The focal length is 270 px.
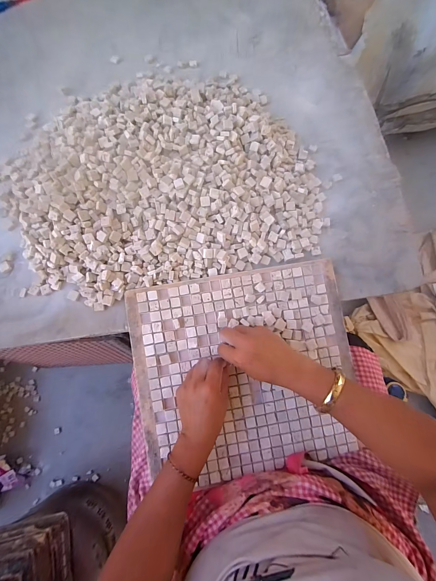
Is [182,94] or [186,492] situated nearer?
[186,492]

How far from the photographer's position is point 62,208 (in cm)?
44.9

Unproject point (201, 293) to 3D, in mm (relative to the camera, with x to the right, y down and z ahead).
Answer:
(-28, 5, 452)

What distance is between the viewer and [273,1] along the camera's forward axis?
26.24 inches

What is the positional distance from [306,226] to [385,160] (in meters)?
0.222

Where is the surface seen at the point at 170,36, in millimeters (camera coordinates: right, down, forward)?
(-108, -578, 625)

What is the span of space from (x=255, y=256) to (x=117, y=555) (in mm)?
426

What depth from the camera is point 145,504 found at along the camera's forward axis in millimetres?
323

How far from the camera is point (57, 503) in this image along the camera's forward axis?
2.035 feet

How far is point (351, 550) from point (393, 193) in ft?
1.791

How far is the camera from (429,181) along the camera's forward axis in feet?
4.031

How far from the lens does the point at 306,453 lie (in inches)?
16.47

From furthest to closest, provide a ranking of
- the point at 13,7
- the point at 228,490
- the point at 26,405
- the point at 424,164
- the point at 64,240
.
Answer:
the point at 424,164, the point at 26,405, the point at 13,7, the point at 64,240, the point at 228,490

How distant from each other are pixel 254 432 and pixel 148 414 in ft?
0.563

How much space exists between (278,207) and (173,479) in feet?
1.445

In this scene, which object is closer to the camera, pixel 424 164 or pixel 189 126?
pixel 189 126

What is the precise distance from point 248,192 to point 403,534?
0.557 metres

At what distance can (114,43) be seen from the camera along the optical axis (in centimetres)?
61.4

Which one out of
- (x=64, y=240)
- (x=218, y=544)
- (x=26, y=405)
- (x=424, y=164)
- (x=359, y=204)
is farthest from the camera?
(x=424, y=164)

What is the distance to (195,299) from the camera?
44.6cm

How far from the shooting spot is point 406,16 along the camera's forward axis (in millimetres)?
757

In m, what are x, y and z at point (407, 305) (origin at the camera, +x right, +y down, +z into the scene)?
(0.664, 0.054, 0.943)
